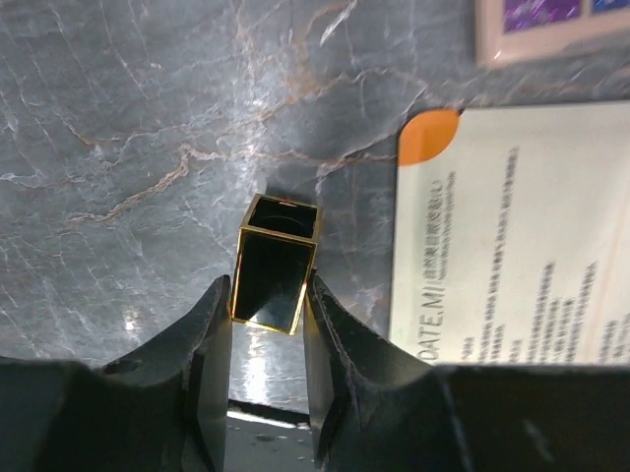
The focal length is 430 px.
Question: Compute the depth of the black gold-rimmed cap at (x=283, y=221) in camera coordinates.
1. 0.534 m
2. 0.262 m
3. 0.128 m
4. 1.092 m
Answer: 3

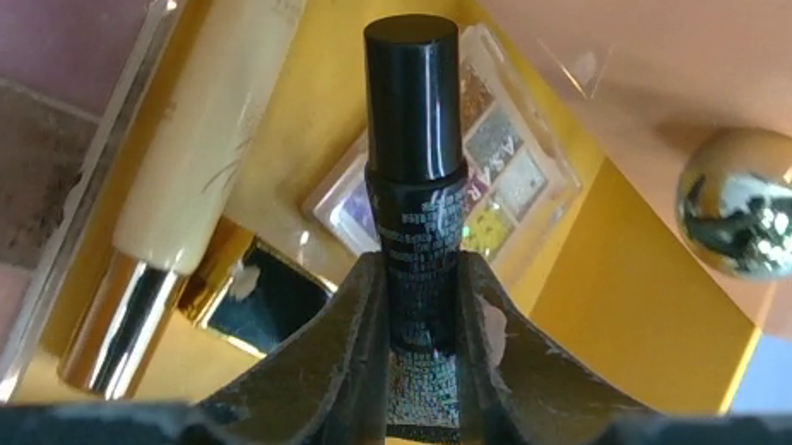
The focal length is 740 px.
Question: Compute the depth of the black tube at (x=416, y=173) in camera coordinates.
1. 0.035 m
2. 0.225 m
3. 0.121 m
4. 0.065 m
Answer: 3

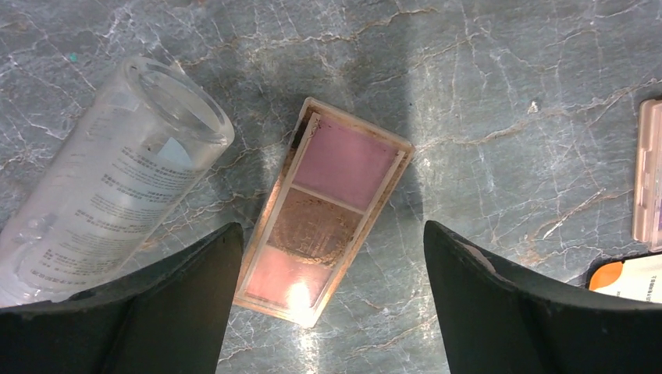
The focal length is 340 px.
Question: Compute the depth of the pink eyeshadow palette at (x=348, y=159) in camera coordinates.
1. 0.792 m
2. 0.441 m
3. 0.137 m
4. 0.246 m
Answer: 3

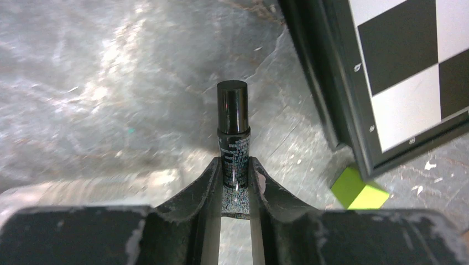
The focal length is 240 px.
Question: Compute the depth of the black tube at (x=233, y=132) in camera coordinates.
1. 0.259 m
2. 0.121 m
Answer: 2

